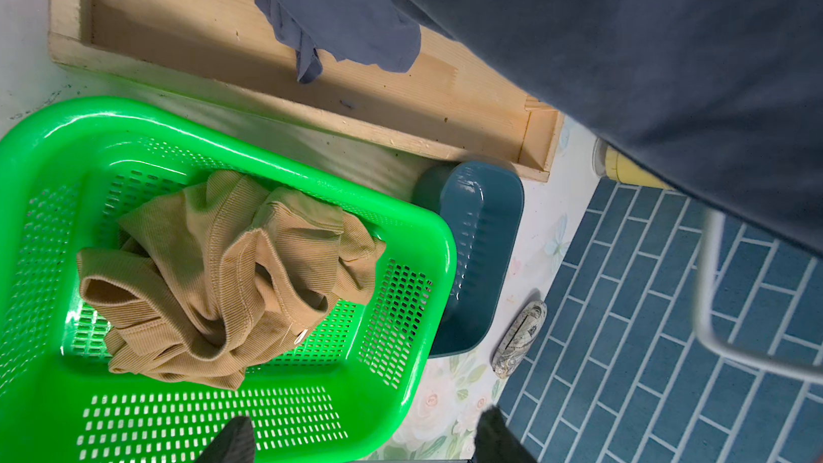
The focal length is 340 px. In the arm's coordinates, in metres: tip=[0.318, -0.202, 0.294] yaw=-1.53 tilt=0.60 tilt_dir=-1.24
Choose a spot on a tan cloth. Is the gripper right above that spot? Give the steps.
Tan cloth: pixel (237, 263)
Where the gripper would land: (217, 228)
Gap right in the image ≈ 0.008 m
Gap up in the image ≈ -0.023 m
Image right, in the arm's axes = (cos(yaw), sin(yaw)) = (cos(-1.53), sin(-1.53)) = (0.041, -0.999)
Image up, in the arm's axes = (-sin(yaw), cos(yaw)) = (0.999, 0.041)
Move = gap right × image right + gap up × image up = 0.008 × (0.041, -0.999) + (-0.023) × (0.999, 0.041) = (-0.023, -0.009) m
New position = tip + move = (0.318, -0.202) + (-0.023, -0.009) = (0.295, -0.211) m
Length of the move = √((-0.023)² + (-0.009)²) = 0.025 m
Lined up (within 0.02 m)? 0.025 ≥ 0.02, so no
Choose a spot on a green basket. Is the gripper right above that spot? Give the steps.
Green basket: pixel (51, 431)
Where the gripper would land: (217, 228)
Gap right in the image ≈ -0.129 m
Gap up in the image ≈ -0.133 m
Image right, in the arm's axes = (cos(yaw), sin(yaw)) = (cos(-1.53), sin(-1.53)) = (0.041, -0.999)
Image up, in the arm's axes = (-sin(yaw), cos(yaw)) = (0.999, 0.041)
Move = gap right × image right + gap up × image up = -0.129 × (0.041, -0.999) + (-0.133) × (0.999, 0.041) = (-0.138, 0.123) m
New position = tip + move = (0.318, -0.202) + (-0.138, 0.123) = (0.180, -0.079) m
Length of the move = √((-0.138)² + 0.123²) = 0.185 m
Lined up (within 0.02 m)? 0.185 ≥ 0.02, so no
